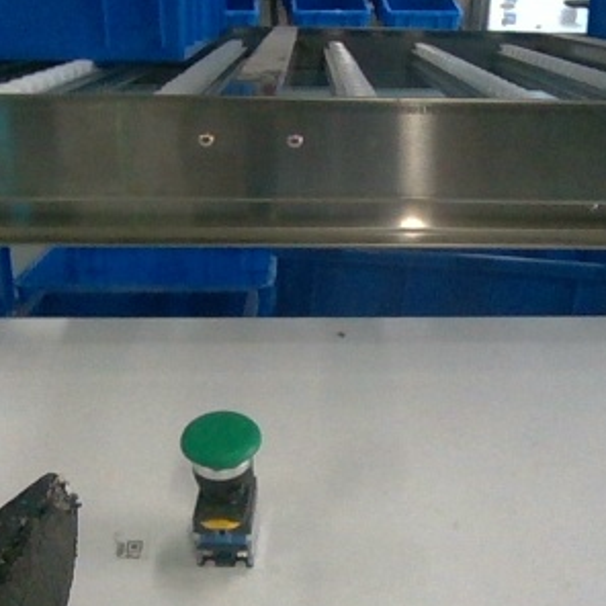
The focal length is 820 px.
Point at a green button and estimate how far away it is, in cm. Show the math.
Position in the image: (218, 441)
Edges: (181, 441), (261, 441)
Size in the image = 261 - 181 = 80 px
Real size ≈ 3.7 cm
Distance from the camera = focal length · real size / size in the image = 820 · 3.7 / 80 = 37.9 cm
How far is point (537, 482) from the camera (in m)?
0.47
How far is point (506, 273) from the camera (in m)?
0.89
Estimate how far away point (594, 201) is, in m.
0.55
